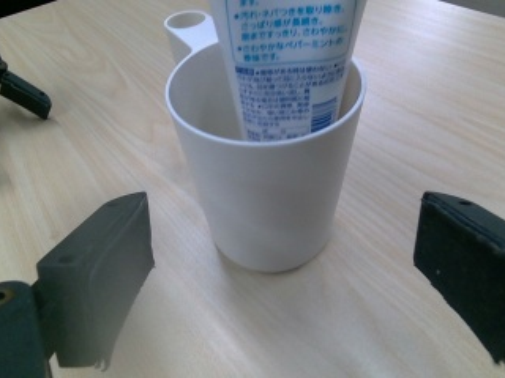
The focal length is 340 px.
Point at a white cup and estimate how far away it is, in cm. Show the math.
Pixel: (267, 183)
Edge pixels: (176, 128), (345, 169)
Size in the image = √((345 − 176)² + (169 − 128)²) = 174 px
Actual size ≈ 7.0 cm
Depth = focal length × actual size ÷ size in the image = 340 × 7.0 ÷ 174 = 13.7 cm
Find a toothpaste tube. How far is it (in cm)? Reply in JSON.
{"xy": [286, 38], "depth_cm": 11.1}
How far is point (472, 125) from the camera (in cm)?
25.0
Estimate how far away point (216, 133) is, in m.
0.179
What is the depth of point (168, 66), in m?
0.335
